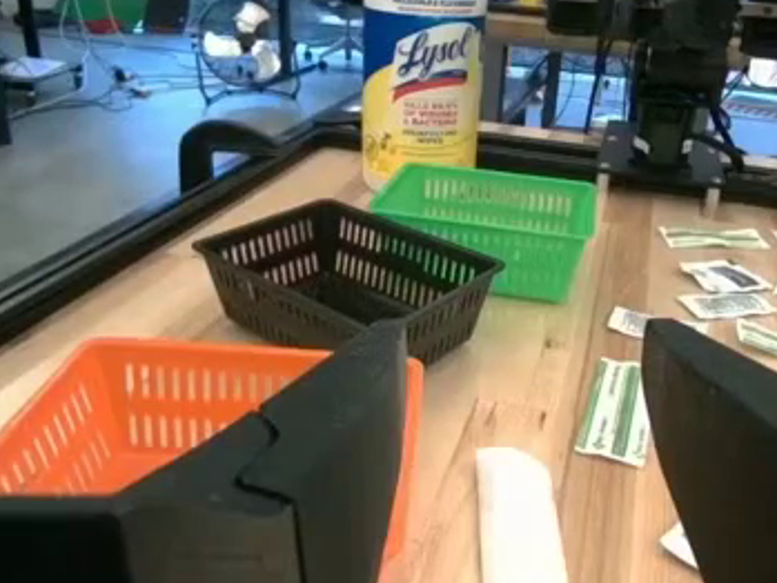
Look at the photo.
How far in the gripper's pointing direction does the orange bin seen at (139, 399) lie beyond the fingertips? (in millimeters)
About 188 mm
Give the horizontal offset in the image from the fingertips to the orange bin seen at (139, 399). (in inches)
Left: 6.3 in
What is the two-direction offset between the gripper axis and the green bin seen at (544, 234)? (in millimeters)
Right: 42 mm and down: 110 mm
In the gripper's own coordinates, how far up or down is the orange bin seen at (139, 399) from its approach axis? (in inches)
Down: 5.1 in
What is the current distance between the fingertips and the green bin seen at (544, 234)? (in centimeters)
About 37.2 cm
